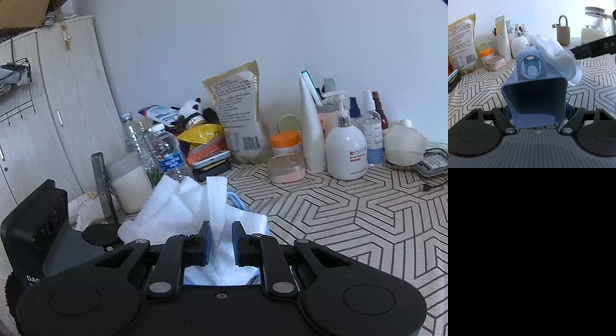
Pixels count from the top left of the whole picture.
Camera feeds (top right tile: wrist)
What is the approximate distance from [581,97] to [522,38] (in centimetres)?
30.0

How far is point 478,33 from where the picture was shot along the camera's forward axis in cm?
37.7

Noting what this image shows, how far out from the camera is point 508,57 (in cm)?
36.3

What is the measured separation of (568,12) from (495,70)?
2.089ft

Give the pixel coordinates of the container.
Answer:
[535, 95]

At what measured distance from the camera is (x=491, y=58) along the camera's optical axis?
338 mm

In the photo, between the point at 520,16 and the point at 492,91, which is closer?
the point at 492,91

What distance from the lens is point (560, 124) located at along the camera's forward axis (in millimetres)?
136

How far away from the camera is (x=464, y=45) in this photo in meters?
0.273

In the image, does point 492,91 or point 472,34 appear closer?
point 492,91

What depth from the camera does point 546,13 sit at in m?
0.475

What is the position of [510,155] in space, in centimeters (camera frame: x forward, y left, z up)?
(3.8, 1.2, -3.6)

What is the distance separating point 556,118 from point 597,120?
0.188 ft

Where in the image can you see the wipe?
(556, 57)

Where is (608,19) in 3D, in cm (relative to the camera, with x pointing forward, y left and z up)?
(28.0, -36.9, 31.7)

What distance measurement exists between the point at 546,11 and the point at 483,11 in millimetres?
370

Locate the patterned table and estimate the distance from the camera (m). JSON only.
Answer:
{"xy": [595, 80], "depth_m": 0.213}

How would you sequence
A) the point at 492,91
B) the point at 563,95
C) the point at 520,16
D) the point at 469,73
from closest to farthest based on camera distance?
the point at 563,95 < the point at 492,91 < the point at 469,73 < the point at 520,16

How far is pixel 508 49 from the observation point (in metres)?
0.349

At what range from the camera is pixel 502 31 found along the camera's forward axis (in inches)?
11.80
